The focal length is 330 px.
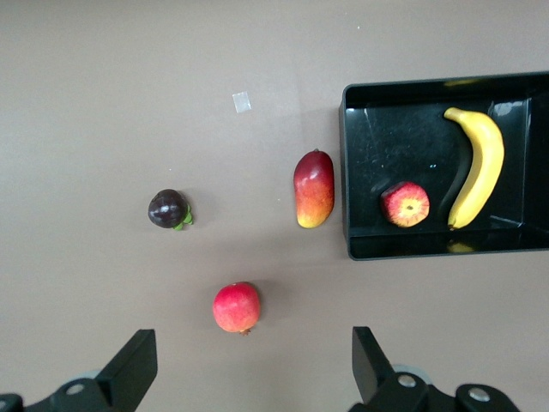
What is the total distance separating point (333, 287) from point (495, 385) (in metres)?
0.351

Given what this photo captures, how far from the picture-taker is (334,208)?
0.557m

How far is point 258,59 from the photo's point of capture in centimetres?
52.1

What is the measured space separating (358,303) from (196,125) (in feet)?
1.345

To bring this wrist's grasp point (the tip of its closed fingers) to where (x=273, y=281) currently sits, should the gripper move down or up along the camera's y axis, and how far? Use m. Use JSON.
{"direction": "down", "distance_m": 0.062}

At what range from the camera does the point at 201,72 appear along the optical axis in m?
0.527

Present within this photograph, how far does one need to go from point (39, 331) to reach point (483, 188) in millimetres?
808

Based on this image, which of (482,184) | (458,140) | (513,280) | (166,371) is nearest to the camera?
(482,184)

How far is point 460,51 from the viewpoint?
0.512m

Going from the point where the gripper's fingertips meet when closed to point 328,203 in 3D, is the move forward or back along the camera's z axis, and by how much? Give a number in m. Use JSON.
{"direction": "forward", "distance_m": 0.346}

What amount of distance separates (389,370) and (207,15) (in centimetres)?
55.6

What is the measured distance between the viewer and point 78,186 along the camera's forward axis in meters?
0.565

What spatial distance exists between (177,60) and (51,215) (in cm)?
34.6

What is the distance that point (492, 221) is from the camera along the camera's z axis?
1.820 feet

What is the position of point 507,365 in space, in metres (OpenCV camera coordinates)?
(0.414, 0.279, 0.592)

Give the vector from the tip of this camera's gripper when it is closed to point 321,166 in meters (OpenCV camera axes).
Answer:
(0.076, -0.128, 0.335)

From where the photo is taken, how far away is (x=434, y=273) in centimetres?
57.2

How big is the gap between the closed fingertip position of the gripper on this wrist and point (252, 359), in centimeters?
49.2

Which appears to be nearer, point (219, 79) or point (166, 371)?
point (219, 79)

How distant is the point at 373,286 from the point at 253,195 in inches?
10.28

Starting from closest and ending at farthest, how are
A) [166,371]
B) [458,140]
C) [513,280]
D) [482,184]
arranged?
[482,184], [458,140], [513,280], [166,371]

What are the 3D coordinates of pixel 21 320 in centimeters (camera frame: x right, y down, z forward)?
(-47.4, 20.5, 61.0)

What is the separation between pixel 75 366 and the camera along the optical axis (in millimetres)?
623

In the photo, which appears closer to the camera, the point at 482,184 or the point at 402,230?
the point at 482,184

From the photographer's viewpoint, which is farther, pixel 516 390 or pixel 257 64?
pixel 516 390

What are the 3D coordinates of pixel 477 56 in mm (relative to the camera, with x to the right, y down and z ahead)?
(312, -239, 513)

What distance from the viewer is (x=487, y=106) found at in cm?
52.4
